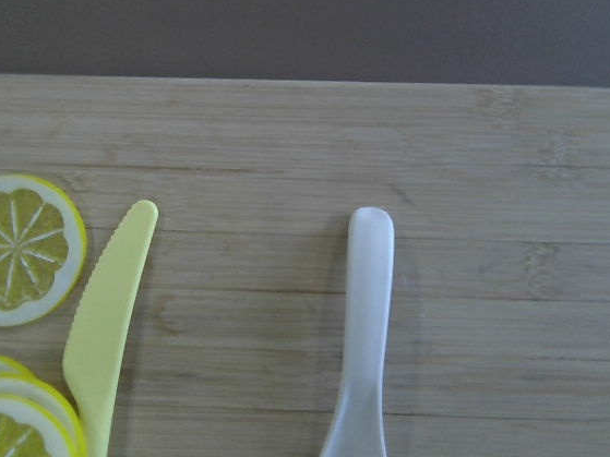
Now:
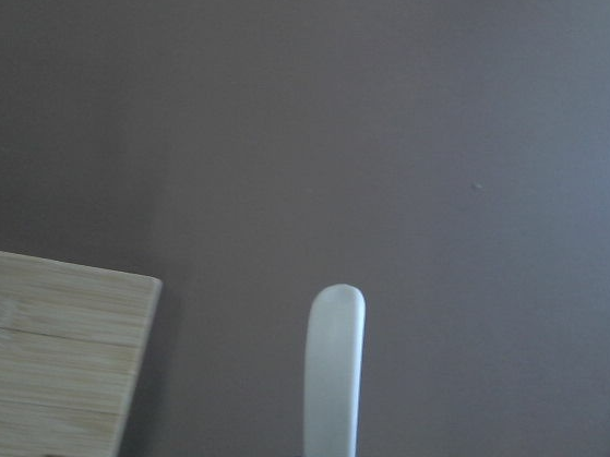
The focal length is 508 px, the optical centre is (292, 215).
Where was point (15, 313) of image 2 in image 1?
[567, 148]
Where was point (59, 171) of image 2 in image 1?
out of view
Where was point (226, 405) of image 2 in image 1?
out of view
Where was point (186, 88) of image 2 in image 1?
out of view
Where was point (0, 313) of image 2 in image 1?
[552, 150]
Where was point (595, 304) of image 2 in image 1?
out of view
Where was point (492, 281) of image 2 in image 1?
out of view
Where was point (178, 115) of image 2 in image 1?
out of view
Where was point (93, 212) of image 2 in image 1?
[591, 34]
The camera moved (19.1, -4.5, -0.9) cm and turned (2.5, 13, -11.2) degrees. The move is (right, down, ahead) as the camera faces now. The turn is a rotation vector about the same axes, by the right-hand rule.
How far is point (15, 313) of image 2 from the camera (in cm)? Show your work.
Same point in image 1: (567, 148)
Lens distortion: small
With the camera's turn undone = (567, 148) rotated by (-2.5, -13, 11.2) degrees = (437, 214)
Shift in x = 437 − 15 = 422 px
Pixels from centre = 437 − 292 = 145 px
Depth = (focal length × move right − pixels from centre × move ahead) / shift = (508 × 19.1 − 145 × (-0.9)) / 422 = (9702.8 − (-130.5)) / 422 = 9833.3 / 422 = 23.3 cm
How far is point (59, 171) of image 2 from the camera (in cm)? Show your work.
Same point in image 1: out of view, so can't triangulate
Depth by eye ≈ 25.8 cm
